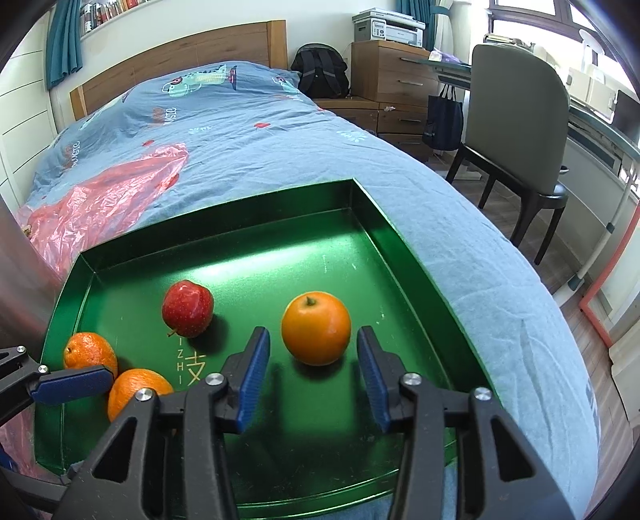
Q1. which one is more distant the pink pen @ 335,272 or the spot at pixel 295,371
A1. I can't tell, because I don't see any pink pen.

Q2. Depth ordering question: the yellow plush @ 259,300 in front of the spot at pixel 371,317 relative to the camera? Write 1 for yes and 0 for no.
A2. This photo doesn't show any yellow plush.

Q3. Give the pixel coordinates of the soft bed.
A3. 240,132

